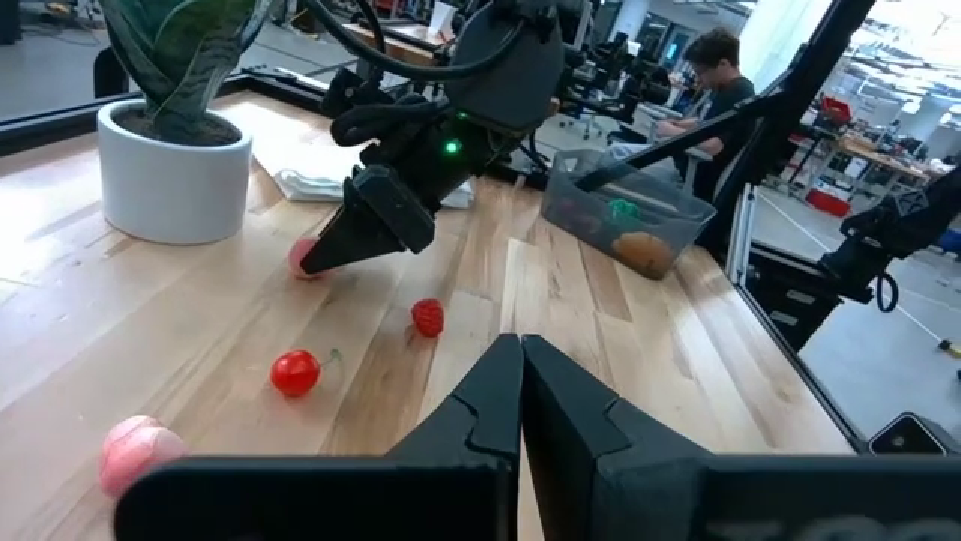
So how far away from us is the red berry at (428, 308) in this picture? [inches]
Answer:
13.9 inches.
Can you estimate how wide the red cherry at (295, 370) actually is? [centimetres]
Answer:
2.5 centimetres.
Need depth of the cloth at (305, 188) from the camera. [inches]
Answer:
18.4 inches.
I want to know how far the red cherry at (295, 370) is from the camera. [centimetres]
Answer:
26.3 centimetres.
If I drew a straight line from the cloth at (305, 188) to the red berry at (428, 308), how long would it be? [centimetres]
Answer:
20.6 centimetres.
